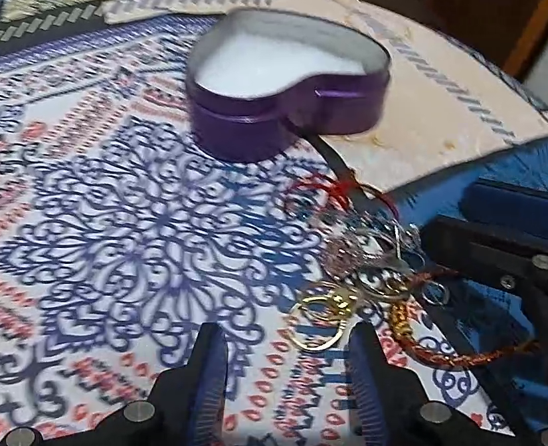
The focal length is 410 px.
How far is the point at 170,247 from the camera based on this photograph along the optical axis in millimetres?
148

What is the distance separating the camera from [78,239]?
5.72 inches

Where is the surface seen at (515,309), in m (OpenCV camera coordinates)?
(0.095, 0.034, 0.138)

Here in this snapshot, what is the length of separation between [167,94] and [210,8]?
10.2 cm

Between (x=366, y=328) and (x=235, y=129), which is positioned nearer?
(x=366, y=328)

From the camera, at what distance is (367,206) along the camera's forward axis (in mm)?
165

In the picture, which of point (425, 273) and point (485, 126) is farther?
point (485, 126)

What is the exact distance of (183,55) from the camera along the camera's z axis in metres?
0.233

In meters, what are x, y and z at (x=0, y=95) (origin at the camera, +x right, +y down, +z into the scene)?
(-0.160, -0.075, 0.192)

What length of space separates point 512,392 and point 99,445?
0.417ft

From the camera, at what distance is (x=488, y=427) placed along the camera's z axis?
0.107 m

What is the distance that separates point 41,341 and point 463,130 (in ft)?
0.692

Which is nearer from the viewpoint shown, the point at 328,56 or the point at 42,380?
the point at 42,380

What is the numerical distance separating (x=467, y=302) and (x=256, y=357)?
3.20 inches

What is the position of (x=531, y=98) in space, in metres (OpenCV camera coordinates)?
(0.190, -0.094, 0.250)

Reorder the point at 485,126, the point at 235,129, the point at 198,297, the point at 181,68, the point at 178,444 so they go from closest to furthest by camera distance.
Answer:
the point at 178,444 < the point at 198,297 < the point at 235,129 < the point at 485,126 < the point at 181,68

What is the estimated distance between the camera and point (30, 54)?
0.693 feet

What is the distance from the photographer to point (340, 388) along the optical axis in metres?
0.119

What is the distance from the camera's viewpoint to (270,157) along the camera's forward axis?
0.180 meters

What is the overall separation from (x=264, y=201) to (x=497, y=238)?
91 millimetres

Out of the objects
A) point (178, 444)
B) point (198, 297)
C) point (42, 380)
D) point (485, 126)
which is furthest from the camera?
point (485, 126)

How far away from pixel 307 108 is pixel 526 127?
13.9 cm

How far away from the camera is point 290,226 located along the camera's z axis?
15.9 centimetres
